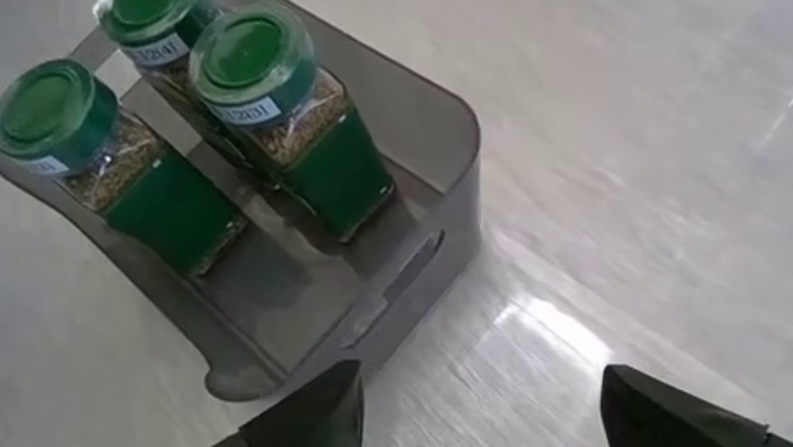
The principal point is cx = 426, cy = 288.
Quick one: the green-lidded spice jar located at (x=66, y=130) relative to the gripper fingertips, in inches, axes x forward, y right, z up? (3.8, -5.7, 3.0)
